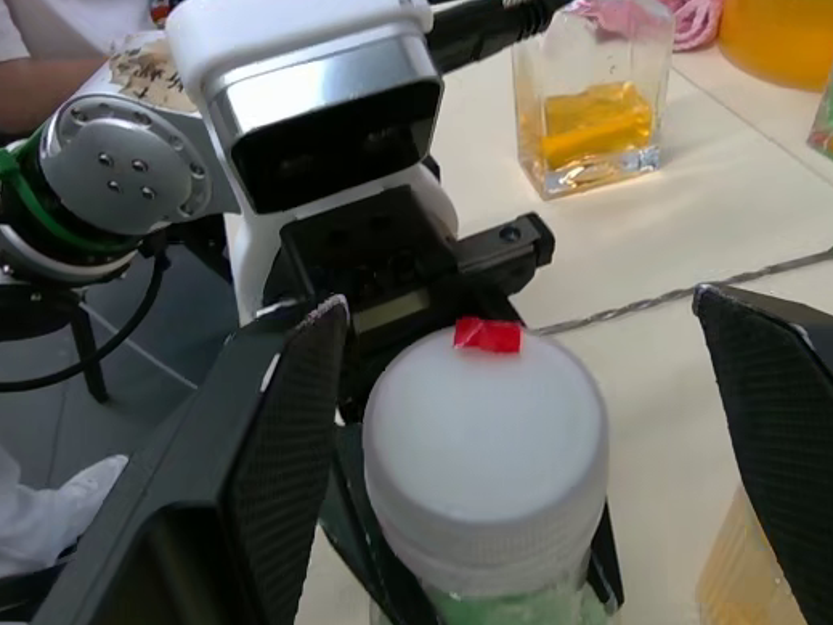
- Quick check: width of the white cap @ x=485, y=444?
- 0.039 meters
